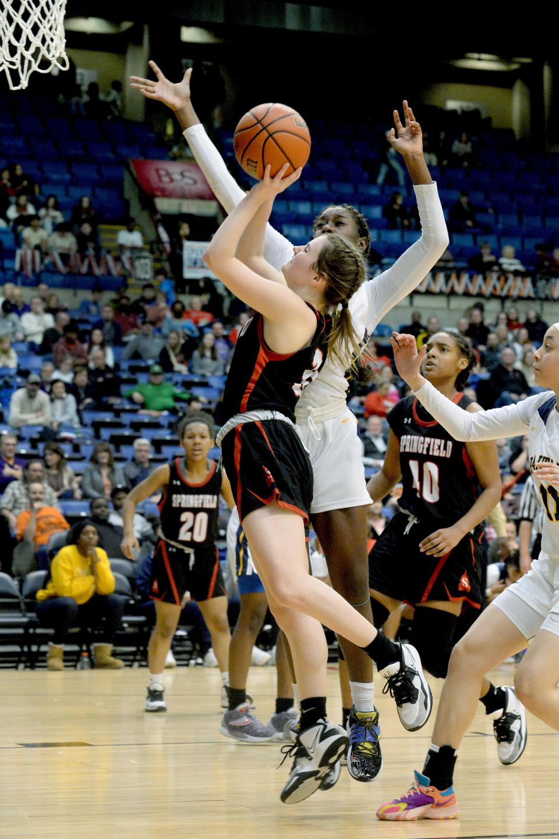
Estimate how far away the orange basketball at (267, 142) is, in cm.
377.9
